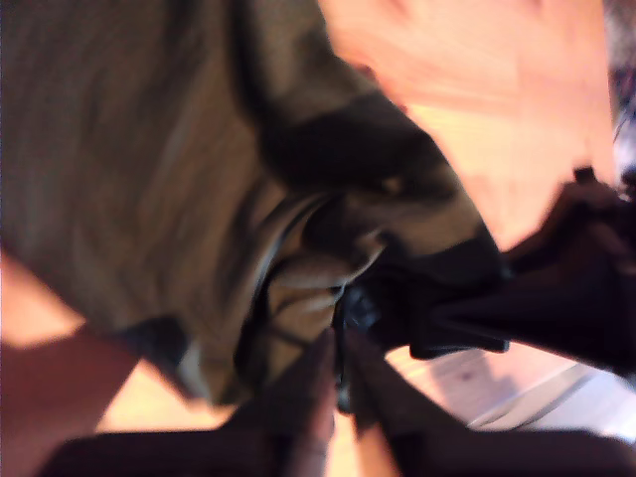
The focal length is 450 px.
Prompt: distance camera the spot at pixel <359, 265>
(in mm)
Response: 209mm

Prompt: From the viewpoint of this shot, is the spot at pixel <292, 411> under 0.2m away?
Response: yes

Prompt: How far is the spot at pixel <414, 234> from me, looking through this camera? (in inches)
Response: 8in

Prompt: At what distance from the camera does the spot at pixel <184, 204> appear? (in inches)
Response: 8in

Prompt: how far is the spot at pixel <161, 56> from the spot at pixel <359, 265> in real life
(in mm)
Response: 129mm

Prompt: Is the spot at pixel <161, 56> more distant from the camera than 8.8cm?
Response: yes

